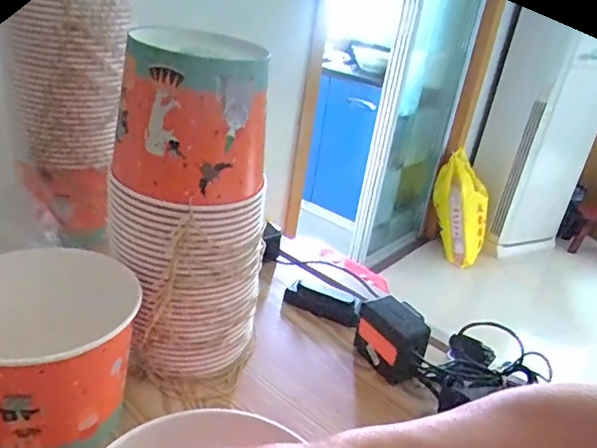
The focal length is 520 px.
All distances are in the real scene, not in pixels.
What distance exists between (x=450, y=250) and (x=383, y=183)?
1.766 ft

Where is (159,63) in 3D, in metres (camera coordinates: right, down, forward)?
(-0.118, -0.137, 0.442)

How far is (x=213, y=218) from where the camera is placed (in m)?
0.49

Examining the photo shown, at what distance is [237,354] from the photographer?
1.961 feet

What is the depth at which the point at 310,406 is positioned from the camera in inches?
21.99

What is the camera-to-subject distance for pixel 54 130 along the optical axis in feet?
2.22

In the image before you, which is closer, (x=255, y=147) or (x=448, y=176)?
(x=255, y=147)

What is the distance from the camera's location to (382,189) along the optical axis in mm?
2486

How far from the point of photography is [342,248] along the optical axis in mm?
2787

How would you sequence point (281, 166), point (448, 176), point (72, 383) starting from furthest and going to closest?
point (448, 176) > point (281, 166) > point (72, 383)

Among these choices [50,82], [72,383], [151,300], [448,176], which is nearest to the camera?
[72,383]

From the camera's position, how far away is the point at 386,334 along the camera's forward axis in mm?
602

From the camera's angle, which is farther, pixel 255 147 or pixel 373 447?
pixel 255 147

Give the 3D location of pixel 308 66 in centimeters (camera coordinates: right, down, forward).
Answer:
(2.7, -43.1, 142.2)

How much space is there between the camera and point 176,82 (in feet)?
1.46

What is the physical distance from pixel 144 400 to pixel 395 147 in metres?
1.98

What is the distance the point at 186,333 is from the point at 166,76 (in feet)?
0.84

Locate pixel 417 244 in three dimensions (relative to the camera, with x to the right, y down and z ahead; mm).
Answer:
(626, 108, 2728)

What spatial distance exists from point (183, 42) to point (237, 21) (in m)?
0.96

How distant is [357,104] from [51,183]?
6.187 ft

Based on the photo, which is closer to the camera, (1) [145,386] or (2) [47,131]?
(1) [145,386]

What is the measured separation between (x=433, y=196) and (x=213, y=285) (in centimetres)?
235.1

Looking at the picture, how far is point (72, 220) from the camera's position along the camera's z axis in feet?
2.50
